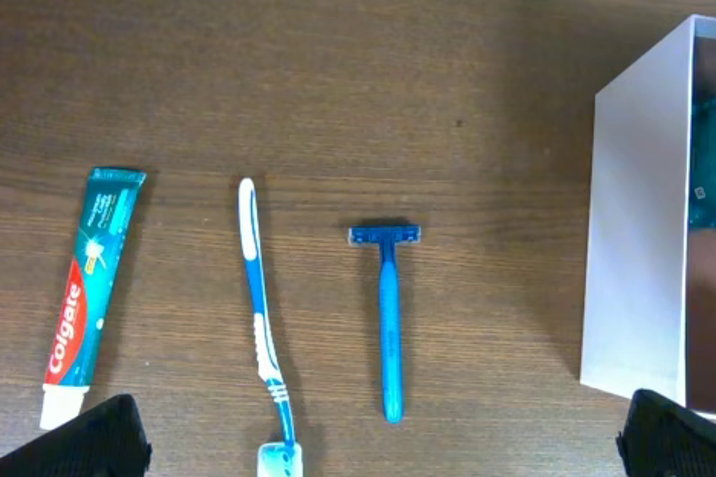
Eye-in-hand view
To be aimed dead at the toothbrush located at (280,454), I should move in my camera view down.
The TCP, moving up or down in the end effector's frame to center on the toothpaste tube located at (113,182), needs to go 2 cm down.
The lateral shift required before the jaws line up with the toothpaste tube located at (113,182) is 16 cm left.
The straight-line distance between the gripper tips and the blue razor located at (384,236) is 20 cm.
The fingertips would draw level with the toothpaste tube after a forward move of 20 cm.
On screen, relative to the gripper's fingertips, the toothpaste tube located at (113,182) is higher.
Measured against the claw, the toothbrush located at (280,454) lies left.
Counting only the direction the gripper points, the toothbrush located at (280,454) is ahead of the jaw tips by 12 cm.
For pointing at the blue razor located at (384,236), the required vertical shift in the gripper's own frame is down.
